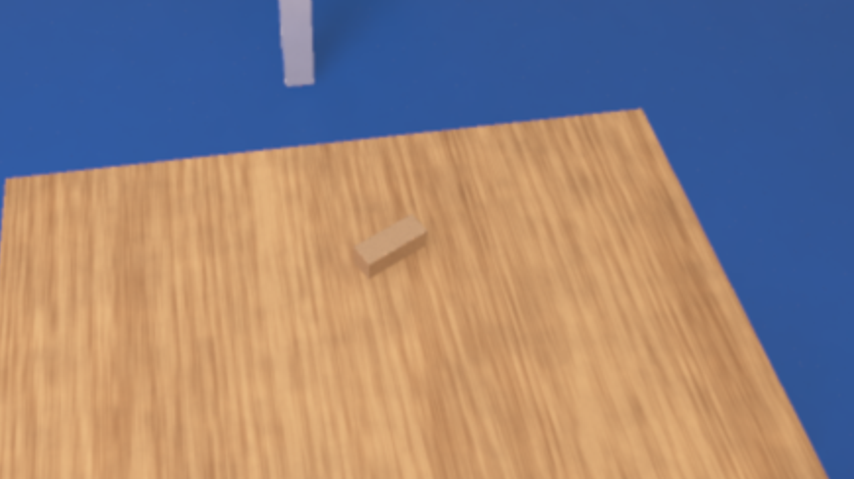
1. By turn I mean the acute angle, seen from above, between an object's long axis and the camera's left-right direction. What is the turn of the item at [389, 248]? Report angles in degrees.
Roughly 39 degrees
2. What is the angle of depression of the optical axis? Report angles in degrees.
Roughly 53 degrees
